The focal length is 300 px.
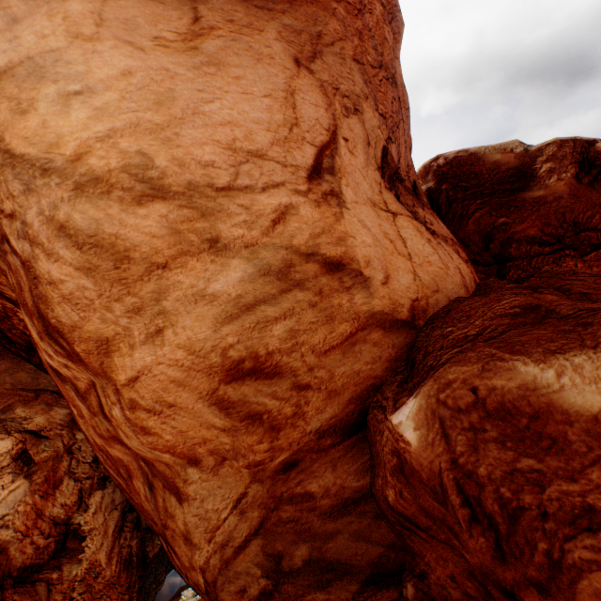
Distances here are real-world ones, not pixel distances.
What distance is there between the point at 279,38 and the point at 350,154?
138 inches

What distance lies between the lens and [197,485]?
22.7 ft

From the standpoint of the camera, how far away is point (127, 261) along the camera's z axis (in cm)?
573

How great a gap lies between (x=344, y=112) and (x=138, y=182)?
586cm

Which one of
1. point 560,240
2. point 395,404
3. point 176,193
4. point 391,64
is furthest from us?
point 560,240

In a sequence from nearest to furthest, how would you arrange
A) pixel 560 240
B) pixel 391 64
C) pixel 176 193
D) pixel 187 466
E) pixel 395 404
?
pixel 176 193 < pixel 395 404 < pixel 187 466 < pixel 391 64 < pixel 560 240

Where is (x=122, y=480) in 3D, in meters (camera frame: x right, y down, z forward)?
(-5.38, 5.43, 9.08)

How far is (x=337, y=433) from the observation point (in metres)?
6.90

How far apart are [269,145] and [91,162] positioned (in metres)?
3.54

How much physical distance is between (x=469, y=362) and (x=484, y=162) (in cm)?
1952

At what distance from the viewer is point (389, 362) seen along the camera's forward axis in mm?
6824

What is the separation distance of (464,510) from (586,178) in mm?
19861

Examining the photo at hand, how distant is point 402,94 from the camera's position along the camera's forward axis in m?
14.2

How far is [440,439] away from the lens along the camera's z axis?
5121 mm

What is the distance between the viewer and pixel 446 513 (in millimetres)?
5391

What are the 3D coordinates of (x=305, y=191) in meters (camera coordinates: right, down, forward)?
(0.12, -2.50, 6.87)

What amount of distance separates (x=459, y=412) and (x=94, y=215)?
718cm

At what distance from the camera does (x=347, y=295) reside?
21.8ft

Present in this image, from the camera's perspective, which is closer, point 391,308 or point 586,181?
point 391,308

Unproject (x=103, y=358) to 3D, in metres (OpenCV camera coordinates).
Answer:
(-4.07, 1.20, 6.22)

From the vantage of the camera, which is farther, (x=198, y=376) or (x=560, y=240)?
(x=560, y=240)

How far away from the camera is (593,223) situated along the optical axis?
1526 centimetres

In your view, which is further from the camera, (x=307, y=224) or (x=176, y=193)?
(x=307, y=224)
